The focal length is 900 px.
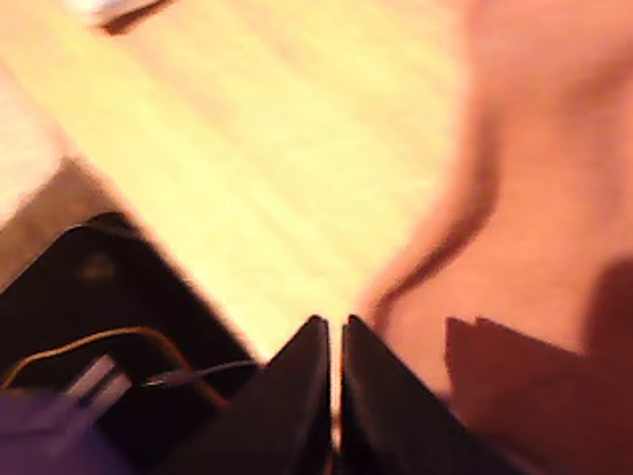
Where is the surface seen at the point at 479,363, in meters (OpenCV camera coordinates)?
(0.034, 0.026, 0.191)

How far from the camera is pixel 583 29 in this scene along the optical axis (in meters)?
0.201

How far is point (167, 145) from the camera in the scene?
0.749 feet

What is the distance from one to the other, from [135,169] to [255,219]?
0.034 meters

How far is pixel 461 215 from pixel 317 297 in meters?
0.045

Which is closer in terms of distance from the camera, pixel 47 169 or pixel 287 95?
pixel 287 95

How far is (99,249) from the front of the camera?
0.836m

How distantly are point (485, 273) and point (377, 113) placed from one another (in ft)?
0.171

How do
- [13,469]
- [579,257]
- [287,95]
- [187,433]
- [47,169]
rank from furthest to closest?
1. [47,169]
2. [187,433]
3. [13,469]
4. [287,95]
5. [579,257]

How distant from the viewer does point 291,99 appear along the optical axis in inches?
8.78

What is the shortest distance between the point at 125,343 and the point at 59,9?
616mm

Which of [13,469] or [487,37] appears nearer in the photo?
[487,37]

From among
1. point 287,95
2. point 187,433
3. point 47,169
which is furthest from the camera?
point 47,169

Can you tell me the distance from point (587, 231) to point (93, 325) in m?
0.689

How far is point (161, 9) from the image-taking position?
0.759 feet

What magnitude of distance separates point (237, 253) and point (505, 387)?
72 mm

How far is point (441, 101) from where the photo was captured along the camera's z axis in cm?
21.6

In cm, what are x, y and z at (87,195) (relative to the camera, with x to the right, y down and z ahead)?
(-24.4, -4.5, 96.5)

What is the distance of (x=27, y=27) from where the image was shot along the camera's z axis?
23.9 cm

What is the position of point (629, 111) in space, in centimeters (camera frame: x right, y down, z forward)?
(7.2, -2.9, 20.6)

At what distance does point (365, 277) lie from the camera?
0.216 m

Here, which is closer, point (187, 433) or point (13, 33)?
point (13, 33)

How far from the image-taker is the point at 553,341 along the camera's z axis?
18.9 centimetres
